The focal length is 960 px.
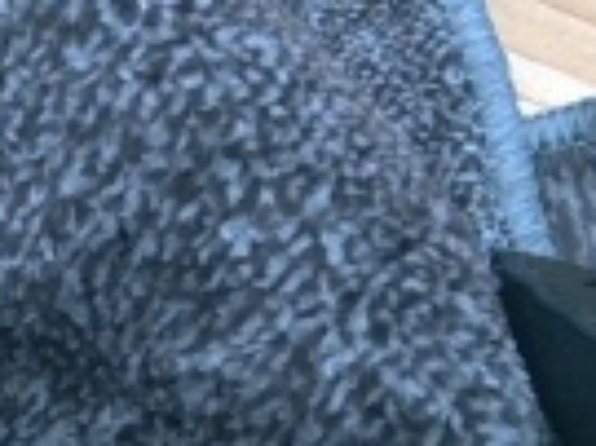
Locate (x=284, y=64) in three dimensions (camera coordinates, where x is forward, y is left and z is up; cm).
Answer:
(8.1, 0.1, 1.3)

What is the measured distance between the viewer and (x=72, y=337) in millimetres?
78

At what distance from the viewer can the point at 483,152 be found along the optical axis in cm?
11.6

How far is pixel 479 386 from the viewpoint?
0.259ft

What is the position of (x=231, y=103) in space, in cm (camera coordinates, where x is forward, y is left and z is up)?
(7.7, 0.5, 0.9)

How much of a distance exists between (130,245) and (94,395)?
0.045 feet

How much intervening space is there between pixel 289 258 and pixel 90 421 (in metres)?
0.022

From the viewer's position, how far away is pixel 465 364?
0.079m

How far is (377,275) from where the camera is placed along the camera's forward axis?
0.078 metres

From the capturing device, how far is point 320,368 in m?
0.076

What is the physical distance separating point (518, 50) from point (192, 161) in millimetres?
86

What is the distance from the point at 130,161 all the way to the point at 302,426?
2.5cm

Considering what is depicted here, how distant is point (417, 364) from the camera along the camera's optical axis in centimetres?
7.7

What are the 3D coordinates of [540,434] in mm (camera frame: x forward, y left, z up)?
(81, -19, -17)

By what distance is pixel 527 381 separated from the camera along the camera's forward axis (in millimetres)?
84

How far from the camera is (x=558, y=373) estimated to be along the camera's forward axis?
0.272 ft
